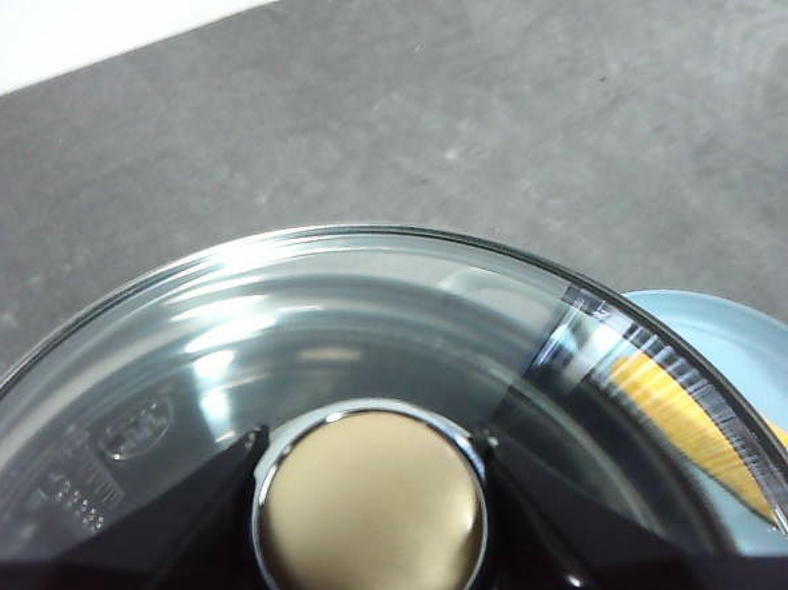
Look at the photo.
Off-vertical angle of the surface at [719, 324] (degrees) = 56°
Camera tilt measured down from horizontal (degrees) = 51°
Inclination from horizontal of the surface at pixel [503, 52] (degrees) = 0°
